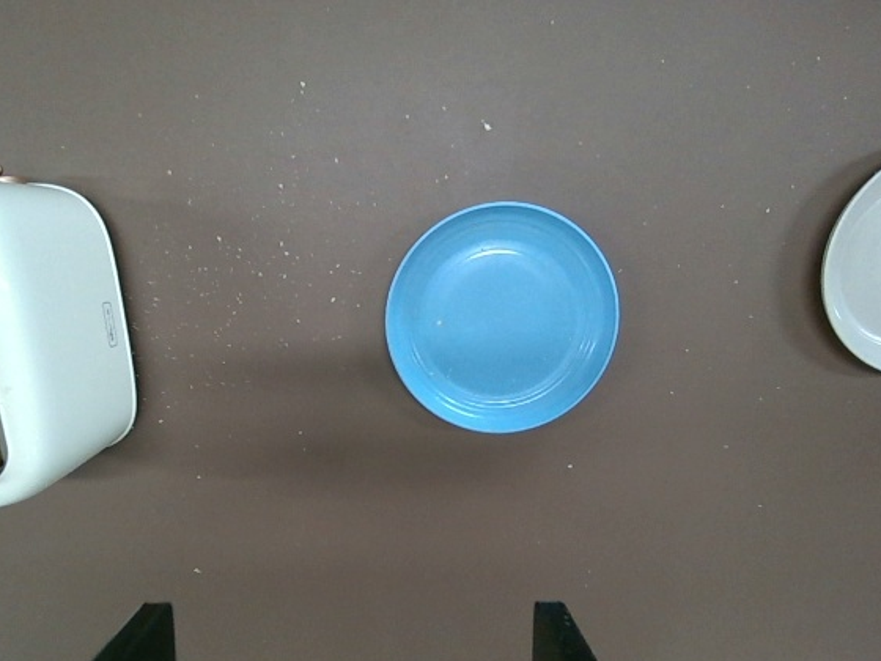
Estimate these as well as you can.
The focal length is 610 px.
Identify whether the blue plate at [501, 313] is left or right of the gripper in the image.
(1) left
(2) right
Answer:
(2) right
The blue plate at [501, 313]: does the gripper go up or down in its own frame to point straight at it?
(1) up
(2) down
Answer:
(1) up
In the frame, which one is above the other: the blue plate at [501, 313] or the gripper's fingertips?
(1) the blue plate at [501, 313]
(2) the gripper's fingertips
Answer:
(1) the blue plate at [501, 313]
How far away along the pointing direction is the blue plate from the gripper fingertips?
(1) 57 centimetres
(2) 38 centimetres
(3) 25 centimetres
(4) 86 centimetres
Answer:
(2) 38 centimetres
